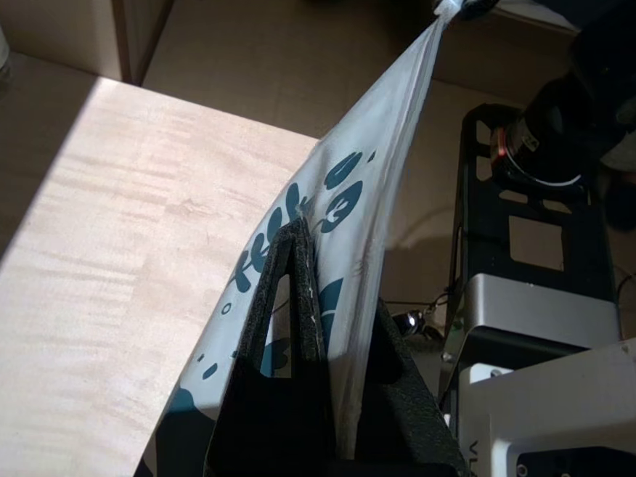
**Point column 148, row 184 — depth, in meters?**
Approximately 0.305 meters

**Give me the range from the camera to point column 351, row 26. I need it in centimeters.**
Approximately 163.3 centimeters

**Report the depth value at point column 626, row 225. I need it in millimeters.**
Approximately 1536 millimeters

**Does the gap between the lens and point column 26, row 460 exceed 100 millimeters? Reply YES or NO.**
YES

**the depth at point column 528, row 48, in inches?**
Approximately 56.1 inches

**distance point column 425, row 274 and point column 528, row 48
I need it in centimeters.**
Approximately 73.6 centimeters

